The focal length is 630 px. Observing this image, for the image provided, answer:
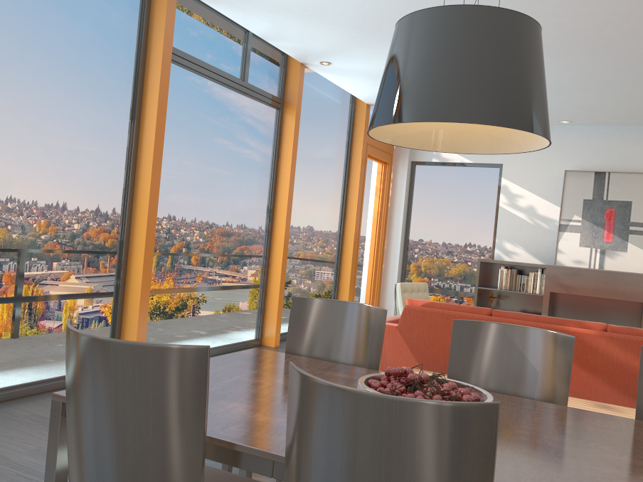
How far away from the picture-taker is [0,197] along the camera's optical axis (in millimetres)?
3985

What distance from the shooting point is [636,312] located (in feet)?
25.7

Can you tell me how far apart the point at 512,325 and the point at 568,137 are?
276 inches

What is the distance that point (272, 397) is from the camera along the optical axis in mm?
2088

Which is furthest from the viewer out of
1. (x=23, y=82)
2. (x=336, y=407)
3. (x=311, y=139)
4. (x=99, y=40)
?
(x=311, y=139)

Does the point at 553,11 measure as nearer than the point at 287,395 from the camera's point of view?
No

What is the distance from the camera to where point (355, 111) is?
8742 mm

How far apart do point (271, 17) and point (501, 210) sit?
199 inches

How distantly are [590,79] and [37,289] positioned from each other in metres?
5.63

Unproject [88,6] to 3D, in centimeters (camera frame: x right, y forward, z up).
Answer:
(-166, 448, 167)

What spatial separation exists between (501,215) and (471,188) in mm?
626

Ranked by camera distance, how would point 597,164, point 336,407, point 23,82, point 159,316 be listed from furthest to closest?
point 597,164 → point 159,316 → point 23,82 → point 336,407

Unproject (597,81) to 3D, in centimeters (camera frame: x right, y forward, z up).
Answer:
(289, 661, 167)

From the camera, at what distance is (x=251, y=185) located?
6.60 metres

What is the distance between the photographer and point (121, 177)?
16.1 ft

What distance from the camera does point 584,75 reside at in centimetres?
646

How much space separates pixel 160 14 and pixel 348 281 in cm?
472

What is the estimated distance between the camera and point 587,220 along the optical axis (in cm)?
851

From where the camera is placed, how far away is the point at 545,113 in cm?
185

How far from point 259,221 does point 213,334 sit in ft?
4.42

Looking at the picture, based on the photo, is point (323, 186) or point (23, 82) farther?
point (323, 186)

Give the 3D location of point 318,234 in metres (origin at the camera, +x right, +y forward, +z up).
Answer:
(-0.04, 8.12, 0.09)

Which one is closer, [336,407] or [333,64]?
[336,407]
